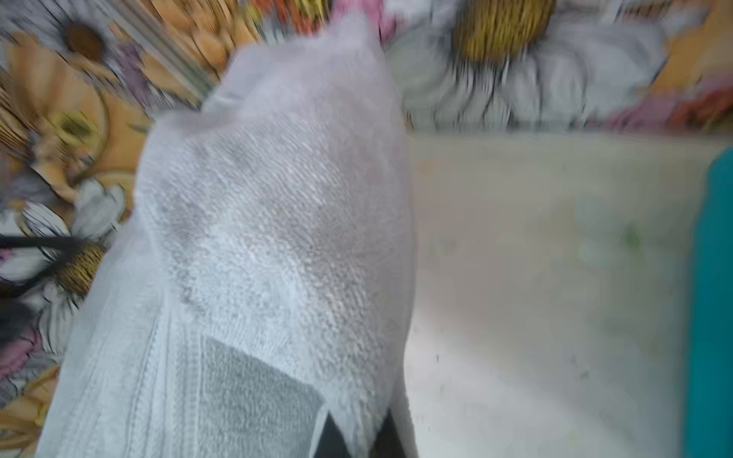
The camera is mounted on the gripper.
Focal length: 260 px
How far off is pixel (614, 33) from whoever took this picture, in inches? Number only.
9.8
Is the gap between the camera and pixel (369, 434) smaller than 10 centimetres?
Yes
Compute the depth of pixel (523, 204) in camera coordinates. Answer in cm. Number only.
33.5
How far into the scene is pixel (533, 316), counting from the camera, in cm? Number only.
28.4
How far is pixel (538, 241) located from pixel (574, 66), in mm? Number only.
185
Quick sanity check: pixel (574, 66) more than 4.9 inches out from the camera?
Yes
